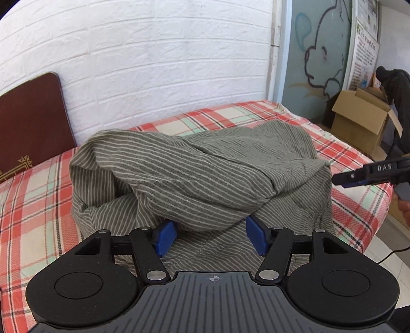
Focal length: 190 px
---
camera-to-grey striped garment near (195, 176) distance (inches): 6.0
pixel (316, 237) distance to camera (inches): 3.2
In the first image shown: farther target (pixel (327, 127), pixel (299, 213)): pixel (327, 127)
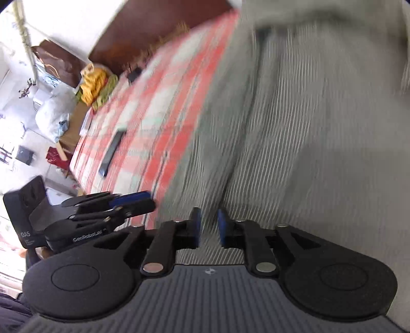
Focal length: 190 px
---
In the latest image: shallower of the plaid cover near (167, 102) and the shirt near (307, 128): shirt
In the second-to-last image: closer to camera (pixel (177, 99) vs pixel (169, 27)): pixel (169, 27)
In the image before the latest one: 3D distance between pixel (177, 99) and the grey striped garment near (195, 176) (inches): 20.0
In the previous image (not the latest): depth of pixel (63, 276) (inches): 1.8
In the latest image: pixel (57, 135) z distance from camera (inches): 40.2
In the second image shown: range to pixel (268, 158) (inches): 6.1
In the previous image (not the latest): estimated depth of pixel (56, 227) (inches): 9.7
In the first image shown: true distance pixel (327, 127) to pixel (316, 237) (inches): 47.1
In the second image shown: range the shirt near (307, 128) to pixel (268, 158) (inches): 2.1
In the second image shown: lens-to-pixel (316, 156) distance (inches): 5.1
